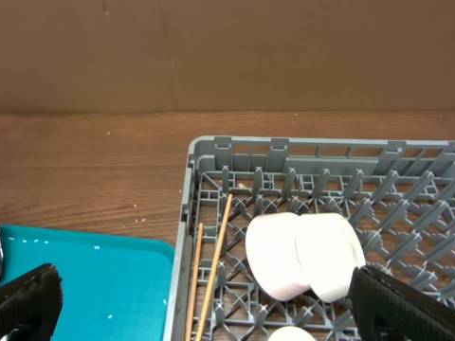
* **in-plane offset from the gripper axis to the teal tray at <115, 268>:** Left: 14.8 cm / down: 28.0 cm.
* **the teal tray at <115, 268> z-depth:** 49.5 cm.
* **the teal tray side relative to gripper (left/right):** Left.
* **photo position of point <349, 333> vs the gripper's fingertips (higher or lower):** Lower.
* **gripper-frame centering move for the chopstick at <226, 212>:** Right: 2.6 cm / down: 16.3 cm.
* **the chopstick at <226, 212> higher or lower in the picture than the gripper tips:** Higher.
